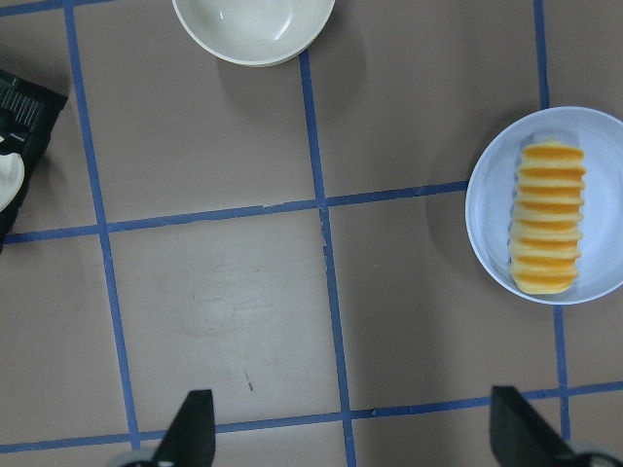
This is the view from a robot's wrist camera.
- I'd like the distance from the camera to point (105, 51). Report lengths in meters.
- 0.470 m
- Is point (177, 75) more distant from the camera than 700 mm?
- no
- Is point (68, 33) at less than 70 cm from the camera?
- yes
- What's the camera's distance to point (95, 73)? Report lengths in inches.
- 18.6 in
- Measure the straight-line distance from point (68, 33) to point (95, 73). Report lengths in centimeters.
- 4.9 cm
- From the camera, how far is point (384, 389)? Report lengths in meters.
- 0.500 m
